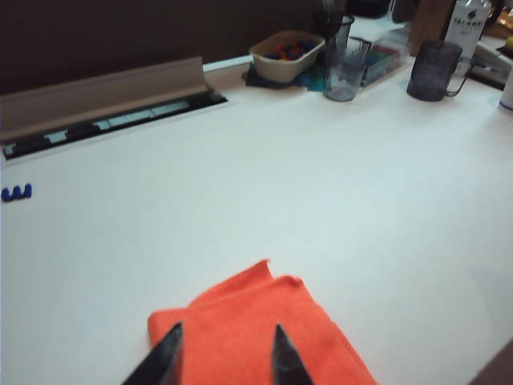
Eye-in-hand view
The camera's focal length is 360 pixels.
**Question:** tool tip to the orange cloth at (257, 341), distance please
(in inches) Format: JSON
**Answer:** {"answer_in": 9.7}

